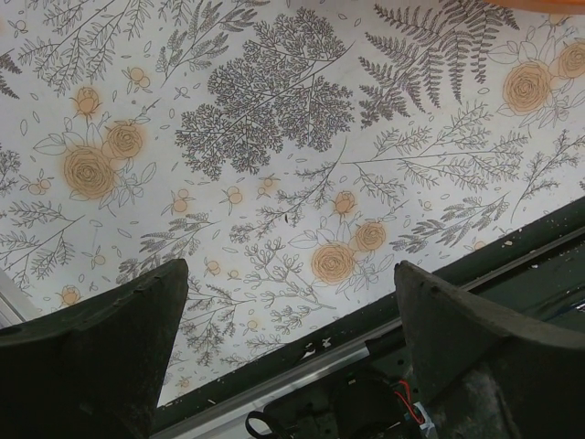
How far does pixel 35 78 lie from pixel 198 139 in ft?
0.42

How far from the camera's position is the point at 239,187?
0.30 meters

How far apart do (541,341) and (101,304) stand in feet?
0.33

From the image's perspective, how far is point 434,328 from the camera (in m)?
0.11

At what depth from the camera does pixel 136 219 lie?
304 millimetres

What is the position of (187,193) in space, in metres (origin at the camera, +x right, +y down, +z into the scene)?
(-0.089, -0.025, 0.299)

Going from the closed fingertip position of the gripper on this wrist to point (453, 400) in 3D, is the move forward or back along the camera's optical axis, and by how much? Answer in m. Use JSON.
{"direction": "back", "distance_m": 0.055}

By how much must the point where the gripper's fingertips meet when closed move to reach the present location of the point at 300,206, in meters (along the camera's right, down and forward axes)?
(0.007, -0.034, 0.158)

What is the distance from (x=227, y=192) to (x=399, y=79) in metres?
0.17

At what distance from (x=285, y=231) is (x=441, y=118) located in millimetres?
160

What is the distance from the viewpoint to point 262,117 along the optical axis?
28.5 cm

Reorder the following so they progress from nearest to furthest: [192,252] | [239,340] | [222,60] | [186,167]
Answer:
[222,60] < [186,167] < [192,252] < [239,340]

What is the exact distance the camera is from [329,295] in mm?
333

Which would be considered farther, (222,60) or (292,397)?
(292,397)

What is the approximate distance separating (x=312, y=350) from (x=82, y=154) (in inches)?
10.93

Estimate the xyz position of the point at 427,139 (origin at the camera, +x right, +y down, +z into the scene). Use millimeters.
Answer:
(111, -69, 296)

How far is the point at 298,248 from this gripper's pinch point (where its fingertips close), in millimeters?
169

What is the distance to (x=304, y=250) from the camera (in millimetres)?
319

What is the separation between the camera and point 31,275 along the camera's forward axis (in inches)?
12.38

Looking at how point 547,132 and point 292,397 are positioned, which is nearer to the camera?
point 547,132

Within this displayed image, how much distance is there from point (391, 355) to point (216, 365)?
0.568 ft

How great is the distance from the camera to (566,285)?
34.2 centimetres

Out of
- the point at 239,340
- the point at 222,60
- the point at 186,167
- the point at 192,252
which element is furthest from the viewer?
the point at 239,340

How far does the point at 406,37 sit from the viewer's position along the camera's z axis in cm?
27.3

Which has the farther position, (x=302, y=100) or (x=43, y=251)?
(x=43, y=251)

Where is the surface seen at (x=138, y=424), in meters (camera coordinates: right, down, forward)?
(-0.046, 0.059, 0.103)

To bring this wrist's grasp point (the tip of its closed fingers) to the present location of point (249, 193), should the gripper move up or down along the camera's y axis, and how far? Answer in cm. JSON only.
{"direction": "up", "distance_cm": 4.4}
